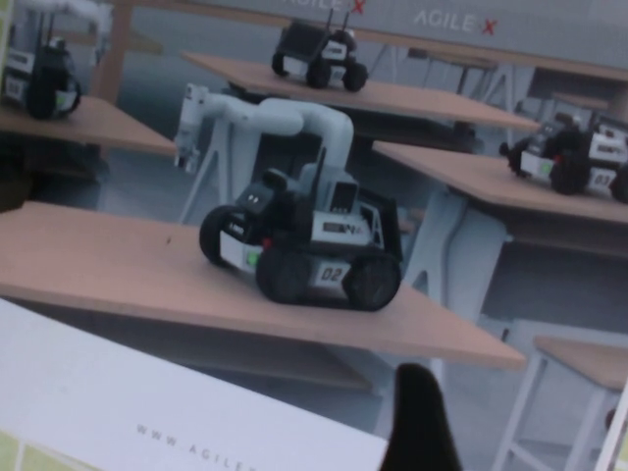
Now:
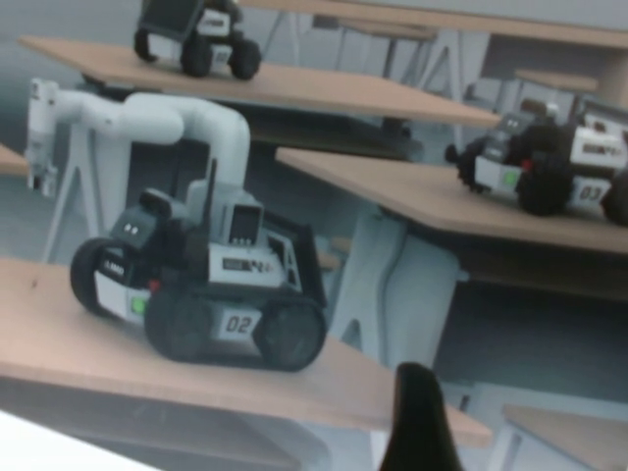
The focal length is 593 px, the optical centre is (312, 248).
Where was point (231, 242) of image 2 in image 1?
[331, 210]
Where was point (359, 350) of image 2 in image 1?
[425, 294]
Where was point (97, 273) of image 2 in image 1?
[222, 232]
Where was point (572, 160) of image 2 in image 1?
[590, 156]
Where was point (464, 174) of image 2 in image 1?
[513, 163]
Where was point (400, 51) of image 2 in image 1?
[471, 76]
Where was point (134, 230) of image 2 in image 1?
[256, 199]
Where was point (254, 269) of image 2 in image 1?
[348, 231]
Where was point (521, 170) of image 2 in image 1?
[553, 162]
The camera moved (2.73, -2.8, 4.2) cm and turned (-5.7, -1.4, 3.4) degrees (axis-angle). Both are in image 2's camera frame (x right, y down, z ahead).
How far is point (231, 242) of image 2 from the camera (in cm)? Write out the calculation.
Same point in image 1: (331, 210)
Lens distortion: small
Corrected for the turn = (331, 210) rotated by (5.7, 1.4, -3.4) degrees = (342, 149)
Parallax in x = 342 - 231 = 111 px
Pixels from centre = 342 - 312 = 30 px
Depth = (focal length * move right - pixels from centre * move ahead) / parallax = (593 * 2.73 - 30 * 4.2) / 111 = (1618.89 - 126) / 111 = 1492.89 / 111 = 13.4 cm
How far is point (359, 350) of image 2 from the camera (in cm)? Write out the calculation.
Same point in image 1: (425, 294)
Lens distortion: small
Corrected for the turn = (425, 294) rotated by (5.7, 1.4, -3.4) degrees = (441, 228)
Parallax in y = 228 - 350 = -122 px
Pixels from centre = 228 - 248 = -20 px
Depth = (focal length * move down - pixels from centre * move ahead) / parallax = (593 * (-2.8) - (-20) * 4.2) / (-122) = (-1660.4 - (-84)) / (-122) = -1576.4 / (-122) = 12.9 cm
